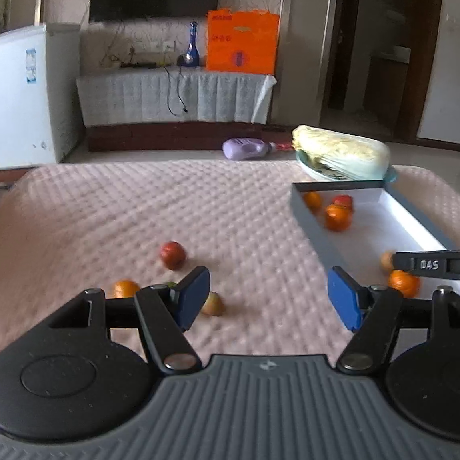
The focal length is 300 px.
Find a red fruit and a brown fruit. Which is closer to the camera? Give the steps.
Red fruit: at (173, 256), depth ≈ 31.5 cm
Brown fruit: at (213, 308), depth ≈ 27.0 cm
Compare the depths: 27.0 < 31.5
Closer to the camera: brown fruit
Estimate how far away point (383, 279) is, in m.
0.340
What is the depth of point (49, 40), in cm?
112.1
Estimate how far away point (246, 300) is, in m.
0.300
